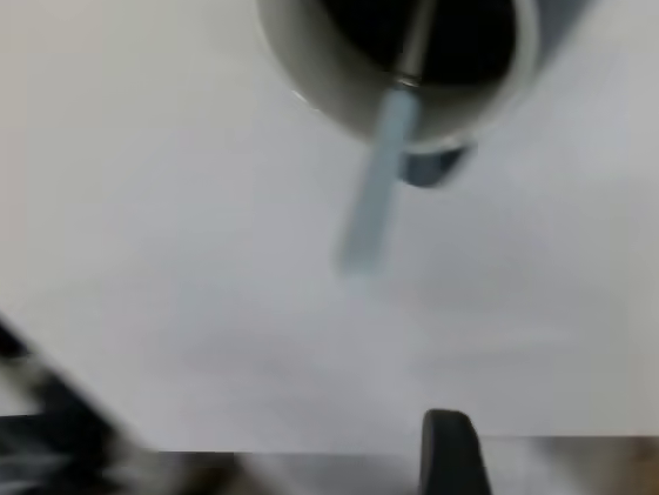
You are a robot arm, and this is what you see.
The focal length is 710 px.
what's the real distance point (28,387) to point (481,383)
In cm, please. Around 97.5 centimeters
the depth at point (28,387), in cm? Around 120.8 centimeters
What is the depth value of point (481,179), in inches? Around 13.5 inches
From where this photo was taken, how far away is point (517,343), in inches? Around 16.4 inches
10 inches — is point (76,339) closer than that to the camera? Nope
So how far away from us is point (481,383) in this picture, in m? Around 0.459 meters
